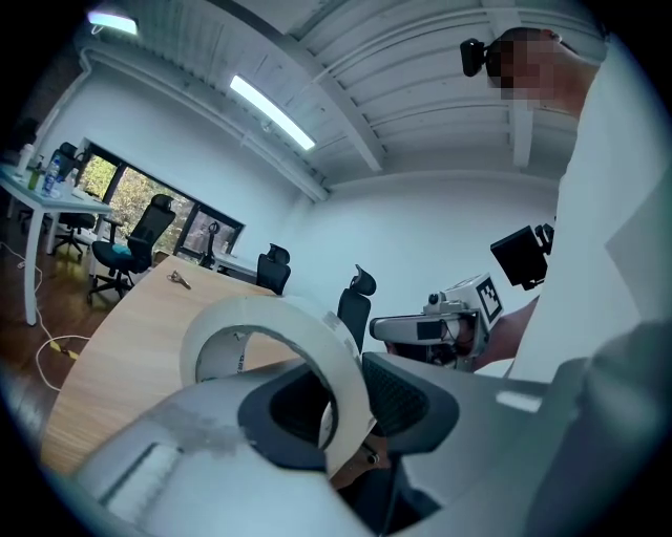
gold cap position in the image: not visible
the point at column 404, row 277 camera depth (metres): 1.42
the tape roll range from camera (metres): 0.07
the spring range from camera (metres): not in frame
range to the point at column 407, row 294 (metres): 1.35
